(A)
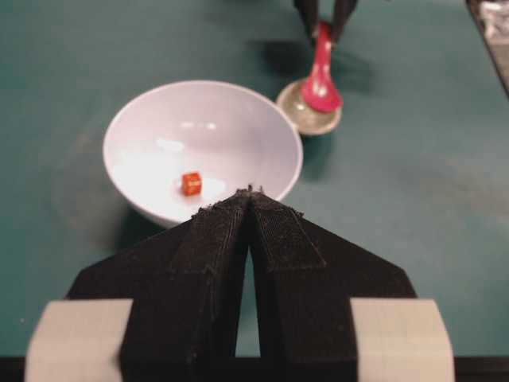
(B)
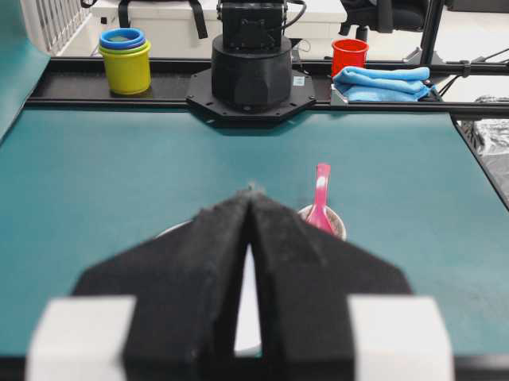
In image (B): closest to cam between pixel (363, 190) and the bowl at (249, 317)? The bowl at (249, 317), by the look of it.
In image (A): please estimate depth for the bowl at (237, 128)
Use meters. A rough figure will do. 0.36 m or so.
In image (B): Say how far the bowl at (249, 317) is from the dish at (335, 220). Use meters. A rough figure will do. Roughly 0.14 m in a straight line.
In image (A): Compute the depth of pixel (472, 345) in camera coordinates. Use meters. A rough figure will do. Around 0.31 m.
